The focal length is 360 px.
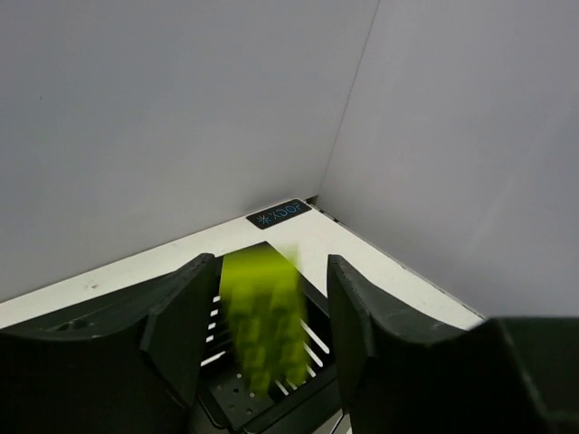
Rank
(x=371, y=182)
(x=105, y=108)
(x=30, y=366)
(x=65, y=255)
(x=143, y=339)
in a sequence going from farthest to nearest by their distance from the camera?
(x=371, y=182), (x=65, y=255), (x=105, y=108), (x=143, y=339), (x=30, y=366)

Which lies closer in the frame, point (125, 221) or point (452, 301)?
point (125, 221)

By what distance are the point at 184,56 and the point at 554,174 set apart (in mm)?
399

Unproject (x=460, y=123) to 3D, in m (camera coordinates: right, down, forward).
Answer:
(0.218, -0.119, 0.432)

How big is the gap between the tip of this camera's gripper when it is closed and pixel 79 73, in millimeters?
212

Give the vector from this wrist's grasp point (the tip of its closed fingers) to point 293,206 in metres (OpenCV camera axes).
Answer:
(0.022, -0.038, 0.392)

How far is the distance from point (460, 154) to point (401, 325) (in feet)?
1.414

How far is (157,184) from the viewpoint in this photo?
356mm

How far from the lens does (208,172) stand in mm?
397

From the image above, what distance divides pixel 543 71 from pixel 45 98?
45.9cm

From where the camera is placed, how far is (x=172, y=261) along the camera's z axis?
0.384m

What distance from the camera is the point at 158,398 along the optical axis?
3.36 inches

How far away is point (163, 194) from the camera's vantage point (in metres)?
0.367

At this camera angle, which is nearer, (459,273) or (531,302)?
(531,302)

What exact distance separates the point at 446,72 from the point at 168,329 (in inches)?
17.98

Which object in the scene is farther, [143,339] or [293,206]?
[293,206]

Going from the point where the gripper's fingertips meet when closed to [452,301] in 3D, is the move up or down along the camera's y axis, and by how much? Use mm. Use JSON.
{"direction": "down", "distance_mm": 83}

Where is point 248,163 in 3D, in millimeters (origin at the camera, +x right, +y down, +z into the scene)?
(-42, -71, 439)

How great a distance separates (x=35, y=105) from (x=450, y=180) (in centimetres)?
44.6

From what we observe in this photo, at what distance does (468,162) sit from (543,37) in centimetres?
14.4

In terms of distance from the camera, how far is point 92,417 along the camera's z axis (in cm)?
6.2

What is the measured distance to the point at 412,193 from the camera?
1.635 feet

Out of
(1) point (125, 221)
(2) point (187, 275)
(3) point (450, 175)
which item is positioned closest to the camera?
(2) point (187, 275)

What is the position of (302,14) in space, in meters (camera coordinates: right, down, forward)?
(0.021, -0.219, 0.374)

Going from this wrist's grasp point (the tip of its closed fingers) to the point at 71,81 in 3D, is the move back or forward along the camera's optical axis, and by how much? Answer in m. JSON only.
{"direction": "forward", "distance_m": 0.101}

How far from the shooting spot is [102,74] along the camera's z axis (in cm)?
26.3

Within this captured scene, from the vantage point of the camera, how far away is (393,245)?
1.777ft
